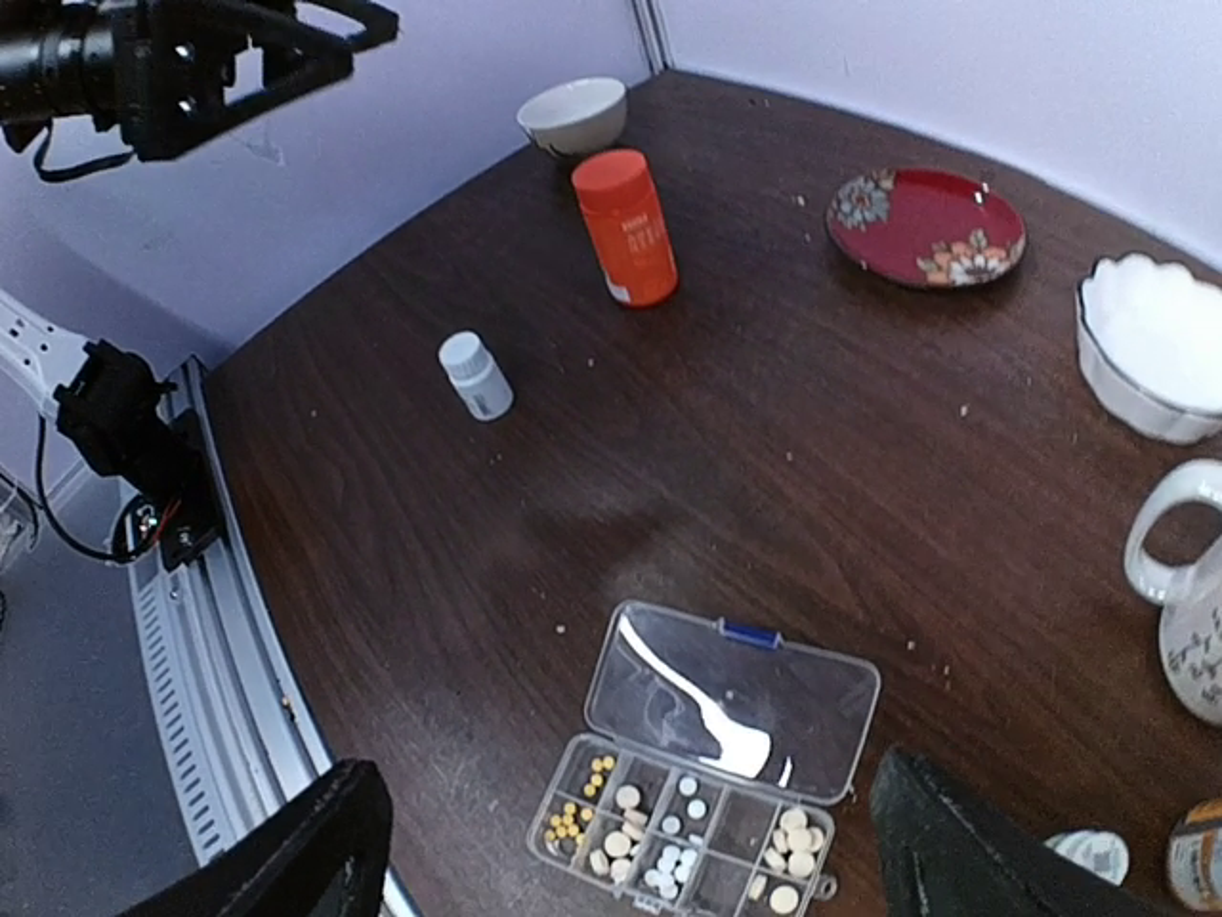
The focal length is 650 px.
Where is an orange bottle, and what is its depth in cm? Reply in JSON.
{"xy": [621, 209], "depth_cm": 40.5}
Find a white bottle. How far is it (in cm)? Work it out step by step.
Location: (468, 363)
Opposite edges: (454, 388), (495, 364)
Apparent size = √((495 - 454)² + (388 - 364)²) = 48 px
True size ≈ 3.2 cm
Depth = focal length × true size / apparent size = 650 × 3.2 / 48 = 43.3 cm
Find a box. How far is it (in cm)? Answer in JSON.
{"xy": [722, 705], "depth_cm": 28.8}
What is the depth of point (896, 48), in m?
0.520
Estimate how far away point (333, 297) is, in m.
0.617
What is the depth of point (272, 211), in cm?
61.7
